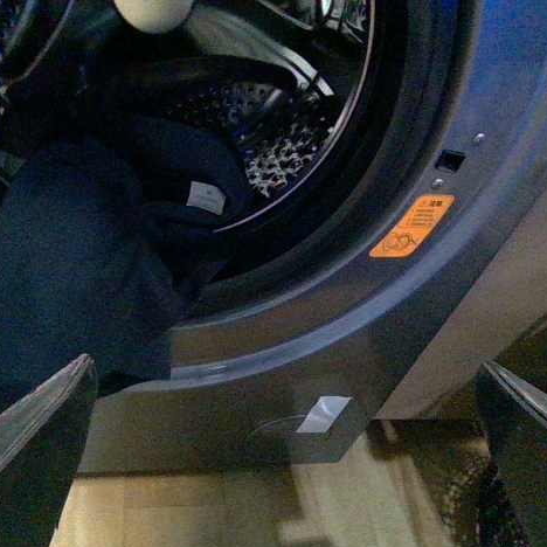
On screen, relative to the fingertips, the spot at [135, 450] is lower.
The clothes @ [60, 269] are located 27.6 cm from the end effector's fingertips.
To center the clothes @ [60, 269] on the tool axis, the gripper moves 13.8 cm to the left and 9.2 cm down.
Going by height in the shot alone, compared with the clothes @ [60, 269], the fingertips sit lower.
